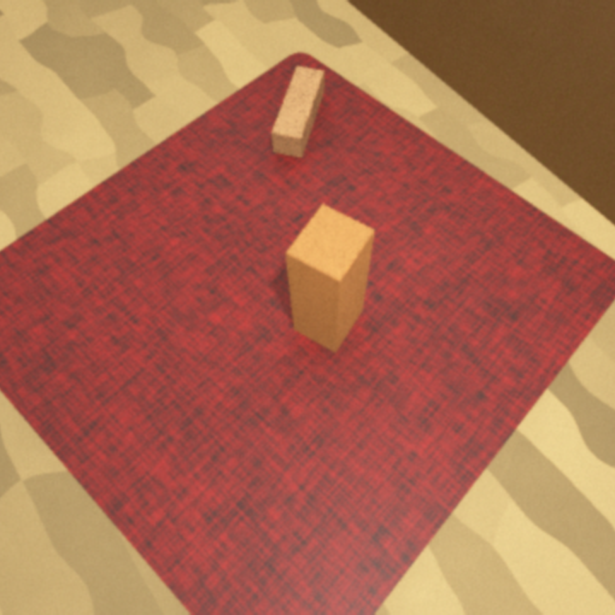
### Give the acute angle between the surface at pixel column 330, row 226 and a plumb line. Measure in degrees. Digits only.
90

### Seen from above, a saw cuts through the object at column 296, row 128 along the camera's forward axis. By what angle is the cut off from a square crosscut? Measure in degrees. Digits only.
76

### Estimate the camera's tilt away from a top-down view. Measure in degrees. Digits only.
27

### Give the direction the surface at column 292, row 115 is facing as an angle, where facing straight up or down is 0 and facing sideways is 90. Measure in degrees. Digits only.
0

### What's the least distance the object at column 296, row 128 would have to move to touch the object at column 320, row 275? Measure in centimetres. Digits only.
10.7

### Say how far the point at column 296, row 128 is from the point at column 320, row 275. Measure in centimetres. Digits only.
16.4

